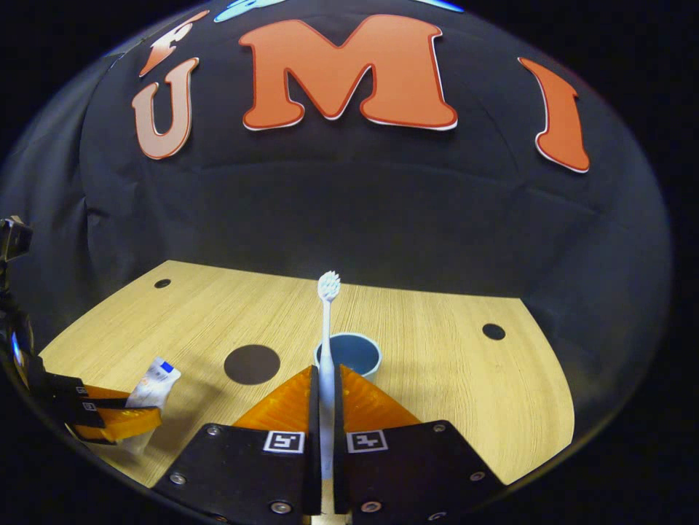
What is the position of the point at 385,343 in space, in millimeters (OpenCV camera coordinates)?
(69, 165, 400)

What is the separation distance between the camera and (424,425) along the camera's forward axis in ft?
0.213

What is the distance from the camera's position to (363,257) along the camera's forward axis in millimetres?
511

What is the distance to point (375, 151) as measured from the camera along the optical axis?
0.348 meters

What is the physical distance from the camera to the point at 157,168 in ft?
1.353

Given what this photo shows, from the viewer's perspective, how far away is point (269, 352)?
1.197 ft

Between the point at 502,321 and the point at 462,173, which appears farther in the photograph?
the point at 502,321

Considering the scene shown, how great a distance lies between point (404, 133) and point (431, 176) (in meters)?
0.094

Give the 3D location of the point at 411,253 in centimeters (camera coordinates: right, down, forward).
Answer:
(13.1, -2.2, 47.8)

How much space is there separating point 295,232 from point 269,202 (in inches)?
3.74

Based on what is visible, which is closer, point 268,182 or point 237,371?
point 237,371

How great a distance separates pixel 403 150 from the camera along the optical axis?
13.29 inches

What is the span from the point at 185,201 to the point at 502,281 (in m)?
0.823

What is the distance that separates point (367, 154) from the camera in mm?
355

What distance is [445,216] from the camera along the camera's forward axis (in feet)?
1.324

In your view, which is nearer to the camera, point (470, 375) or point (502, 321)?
point (470, 375)

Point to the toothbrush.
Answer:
(328, 343)

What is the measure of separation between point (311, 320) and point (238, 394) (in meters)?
0.225
